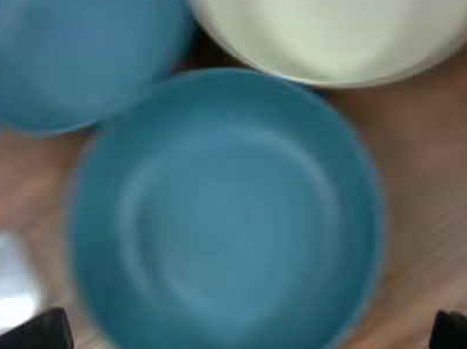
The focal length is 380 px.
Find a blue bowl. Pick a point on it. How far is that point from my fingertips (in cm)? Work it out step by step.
Where the fingertips would meet: pixel (259, 328), depth ~ 9.5 cm
Blue bowl: pixel (225, 239), depth ~ 28.0 cm
Forward = object depth - fingertip depth = 28.0 - 9.5 = 18.5 cm
Right of the fingertips ~ -2.5 cm
Down from the fingertips ~ 0.2 cm
Distance = sqrt(forward**2 + right**2 + down**2) = sqrt(18.5**2 + (-2.5)**2 + 0.2**2) = 18.7 cm
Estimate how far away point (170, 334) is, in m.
0.263
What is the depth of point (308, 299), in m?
0.260
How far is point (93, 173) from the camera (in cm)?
26.7
